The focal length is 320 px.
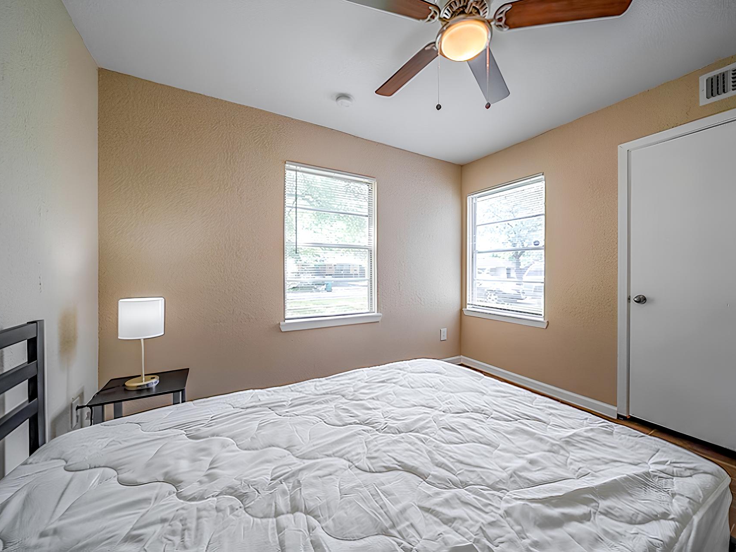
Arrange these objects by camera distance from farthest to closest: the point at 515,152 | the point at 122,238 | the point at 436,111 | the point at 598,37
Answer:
the point at 515,152
the point at 436,111
the point at 122,238
the point at 598,37

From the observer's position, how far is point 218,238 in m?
2.58

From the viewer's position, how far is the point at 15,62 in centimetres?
129

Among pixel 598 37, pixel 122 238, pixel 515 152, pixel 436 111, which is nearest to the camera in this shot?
pixel 598 37

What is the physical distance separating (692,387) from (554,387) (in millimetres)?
1007

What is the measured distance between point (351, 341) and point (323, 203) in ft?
4.54

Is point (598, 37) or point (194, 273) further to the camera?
point (194, 273)

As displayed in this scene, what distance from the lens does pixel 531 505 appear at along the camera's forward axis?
0.82 meters

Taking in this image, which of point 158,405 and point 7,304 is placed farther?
point 158,405

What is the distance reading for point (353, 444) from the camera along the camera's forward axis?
113cm

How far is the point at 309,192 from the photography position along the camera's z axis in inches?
119

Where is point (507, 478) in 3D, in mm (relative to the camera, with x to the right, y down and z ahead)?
(412, 597, 935)

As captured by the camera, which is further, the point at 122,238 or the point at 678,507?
the point at 122,238

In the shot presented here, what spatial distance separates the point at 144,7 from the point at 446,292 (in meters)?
3.45

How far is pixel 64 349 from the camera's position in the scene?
1754 millimetres

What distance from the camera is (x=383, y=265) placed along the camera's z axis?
341cm

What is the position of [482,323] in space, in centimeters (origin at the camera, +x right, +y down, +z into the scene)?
(136, 55, 374)

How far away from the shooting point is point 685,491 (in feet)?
2.87

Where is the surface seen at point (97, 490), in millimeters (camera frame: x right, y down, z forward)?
(-739, 585, 898)

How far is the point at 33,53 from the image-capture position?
143cm

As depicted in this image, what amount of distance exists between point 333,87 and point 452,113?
1.04 m

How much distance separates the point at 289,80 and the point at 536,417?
2.57 metres

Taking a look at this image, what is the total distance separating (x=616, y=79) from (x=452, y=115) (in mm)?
1165
